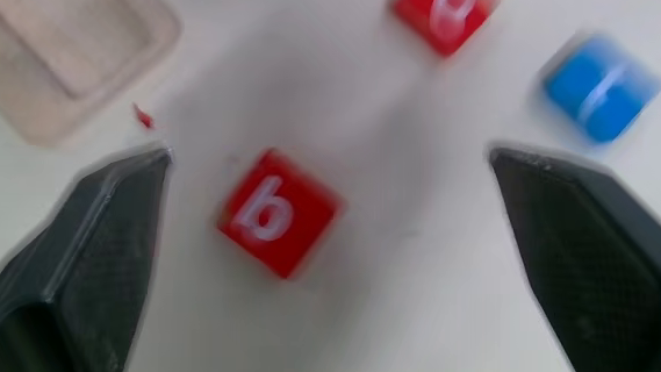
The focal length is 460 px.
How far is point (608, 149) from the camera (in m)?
0.16
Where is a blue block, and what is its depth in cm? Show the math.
Position in the image: (600, 85)
Opposite edges: (569, 55), (634, 118)
Apparent size = sqrt((634 - 569)^2 + (118 - 55)^2) = 91 px
Real size: about 3.1 cm
Distance = focal length * real size / apparent size = 460 * 3.1 / 91 = 15.7 cm
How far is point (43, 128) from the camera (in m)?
0.15
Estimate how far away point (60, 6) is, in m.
0.16
